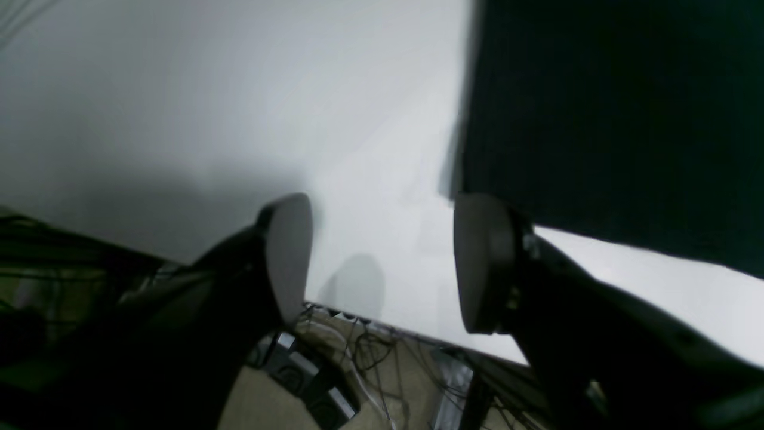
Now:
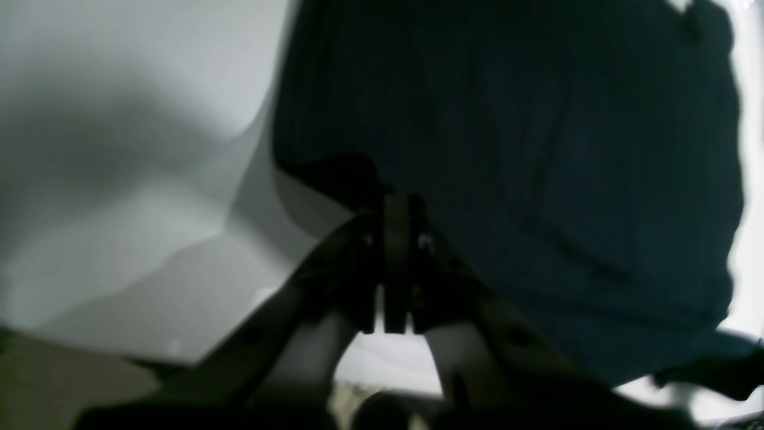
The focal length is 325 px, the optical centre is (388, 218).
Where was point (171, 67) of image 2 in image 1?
[343, 65]
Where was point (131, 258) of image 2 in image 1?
[314, 226]
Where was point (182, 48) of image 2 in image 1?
[351, 49]
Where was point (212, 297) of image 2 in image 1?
[380, 267]
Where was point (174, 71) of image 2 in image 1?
[345, 68]
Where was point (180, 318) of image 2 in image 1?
[353, 286]
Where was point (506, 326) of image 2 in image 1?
on the gripper
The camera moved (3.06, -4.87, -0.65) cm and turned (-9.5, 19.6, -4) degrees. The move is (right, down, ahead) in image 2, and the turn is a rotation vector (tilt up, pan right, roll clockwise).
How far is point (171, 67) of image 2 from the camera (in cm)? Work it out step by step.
Same point in image 1: (343, 65)
Lens distortion: small
Without the rotation = (343, 65) rotated by (9.5, -19.6, 4) degrees = (223, -39)
Parallax in y = -39 - 67 = -106 px
Pixels from centre = -39 - 218 = -257 px
Depth = (focal length × move down - pixels from centre × move ahead) / parallax = (325 × (-4.87) - (-257) × (-0.65)) / (-106) = (-1582.75 - 167.05) / (-106) = -1749.8 / (-106) = 16.5 cm
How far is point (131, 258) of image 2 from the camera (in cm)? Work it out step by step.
Same point in image 1: (314, 226)
Lens distortion: small
Without the rotation = (314, 226) rotated by (9.5, -19.6, 4) degrees = (181, 158)
Parallax in y = 158 - 258 = -100 px
Pixels from centre = 158 - 218 = -60 px
Depth = (focal length × move down - pixels from centre × move ahead) / parallax = (325 × (-4.87) - (-60) × (-0.65)) / (-100) = (-1582.75 - 39) / (-100) = -1621.75 / (-100) = 16.2 cm
